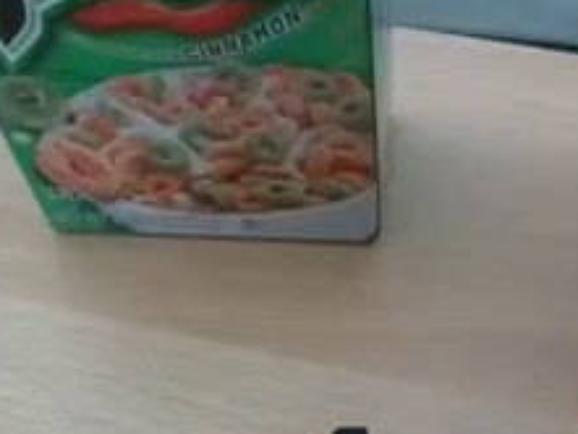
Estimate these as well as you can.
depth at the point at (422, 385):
5.9 inches
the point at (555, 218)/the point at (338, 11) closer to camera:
the point at (338, 11)
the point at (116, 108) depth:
6.4 inches
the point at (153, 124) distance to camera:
6.4 inches
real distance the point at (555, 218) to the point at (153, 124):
3.3 inches
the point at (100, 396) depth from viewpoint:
6.2 inches
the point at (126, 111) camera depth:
6.4 inches
